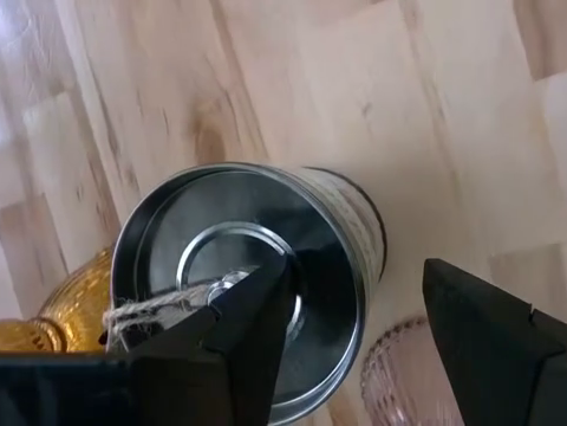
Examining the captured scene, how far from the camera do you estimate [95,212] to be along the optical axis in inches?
8.67

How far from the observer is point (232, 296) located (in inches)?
3.20

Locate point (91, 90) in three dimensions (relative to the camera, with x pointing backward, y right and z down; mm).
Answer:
(-214, -101, -65)

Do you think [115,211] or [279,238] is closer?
[279,238]

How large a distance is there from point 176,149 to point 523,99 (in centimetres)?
16.4

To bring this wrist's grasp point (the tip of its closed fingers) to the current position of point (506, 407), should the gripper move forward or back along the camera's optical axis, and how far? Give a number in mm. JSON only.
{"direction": "back", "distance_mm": 45}

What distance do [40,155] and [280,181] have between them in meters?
0.184

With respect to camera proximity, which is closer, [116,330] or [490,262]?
[116,330]

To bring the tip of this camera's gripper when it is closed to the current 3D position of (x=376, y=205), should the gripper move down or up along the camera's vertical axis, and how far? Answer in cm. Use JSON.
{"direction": "up", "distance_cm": 2.4}

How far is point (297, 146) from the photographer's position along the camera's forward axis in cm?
18.4

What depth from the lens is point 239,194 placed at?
10.8 centimetres

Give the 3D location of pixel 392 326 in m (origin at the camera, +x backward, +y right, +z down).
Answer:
(-0.177, 0.052, 0.054)

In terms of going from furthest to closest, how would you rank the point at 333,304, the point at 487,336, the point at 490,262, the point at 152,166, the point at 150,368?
the point at 152,166 → the point at 490,262 → the point at 333,304 → the point at 487,336 → the point at 150,368

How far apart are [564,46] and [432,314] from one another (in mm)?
133

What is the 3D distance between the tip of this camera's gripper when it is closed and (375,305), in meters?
0.079

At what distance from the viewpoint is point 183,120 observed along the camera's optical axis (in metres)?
0.200

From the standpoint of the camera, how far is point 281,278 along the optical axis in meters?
0.093

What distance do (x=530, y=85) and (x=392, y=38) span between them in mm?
62

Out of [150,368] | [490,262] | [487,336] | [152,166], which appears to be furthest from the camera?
[152,166]

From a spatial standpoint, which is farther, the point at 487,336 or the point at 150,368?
the point at 487,336

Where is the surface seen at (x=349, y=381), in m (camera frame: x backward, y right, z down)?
(-0.186, 0.033, 0.084)

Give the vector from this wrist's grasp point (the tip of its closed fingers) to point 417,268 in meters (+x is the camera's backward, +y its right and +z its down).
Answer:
(-0.064, 0.041, 0.005)

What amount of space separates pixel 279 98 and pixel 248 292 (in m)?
0.124

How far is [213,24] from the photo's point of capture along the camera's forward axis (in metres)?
0.191

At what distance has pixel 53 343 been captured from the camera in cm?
16.4

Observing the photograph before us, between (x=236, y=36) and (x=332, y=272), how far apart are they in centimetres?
13.6

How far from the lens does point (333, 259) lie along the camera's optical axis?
103 mm
